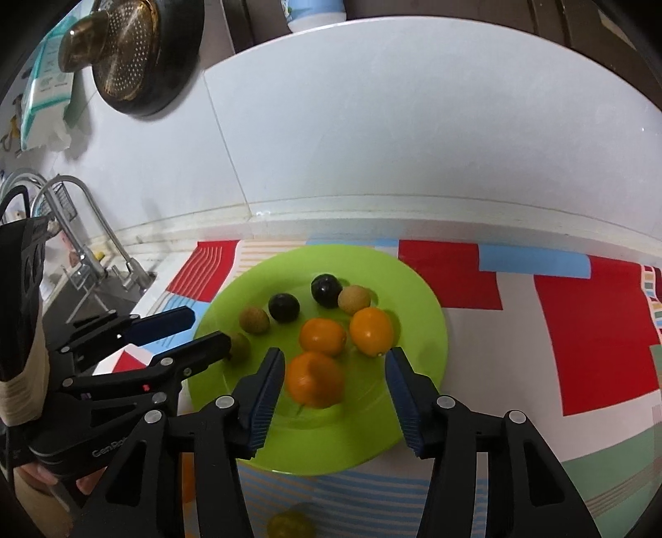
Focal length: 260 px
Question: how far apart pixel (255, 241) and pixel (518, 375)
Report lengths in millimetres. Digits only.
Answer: 317

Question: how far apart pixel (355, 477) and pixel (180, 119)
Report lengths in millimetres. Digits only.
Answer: 398

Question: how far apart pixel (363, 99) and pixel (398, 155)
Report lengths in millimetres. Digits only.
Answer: 64

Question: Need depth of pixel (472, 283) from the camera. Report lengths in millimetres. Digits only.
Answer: 220

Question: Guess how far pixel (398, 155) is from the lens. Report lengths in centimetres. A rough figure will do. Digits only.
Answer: 22

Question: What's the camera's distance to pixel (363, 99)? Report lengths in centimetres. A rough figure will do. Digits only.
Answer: 18

